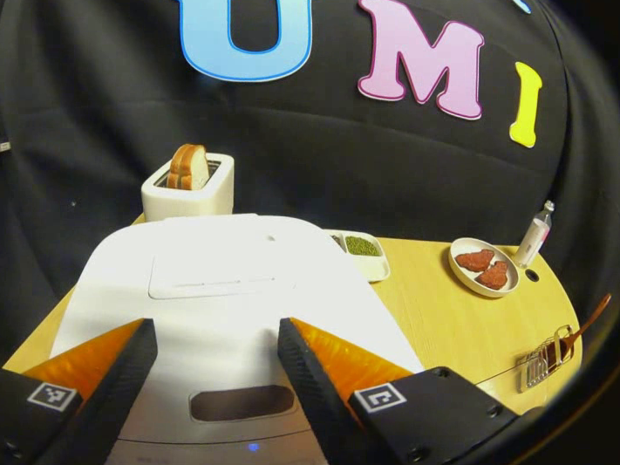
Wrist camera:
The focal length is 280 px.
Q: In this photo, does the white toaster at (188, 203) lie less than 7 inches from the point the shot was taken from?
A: no
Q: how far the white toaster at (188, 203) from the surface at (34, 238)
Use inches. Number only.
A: 22.6
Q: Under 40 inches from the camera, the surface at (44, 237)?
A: yes
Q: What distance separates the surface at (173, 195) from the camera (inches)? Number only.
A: 14.4
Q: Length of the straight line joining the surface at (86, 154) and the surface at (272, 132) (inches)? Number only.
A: 17.9
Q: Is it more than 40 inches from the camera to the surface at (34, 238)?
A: no
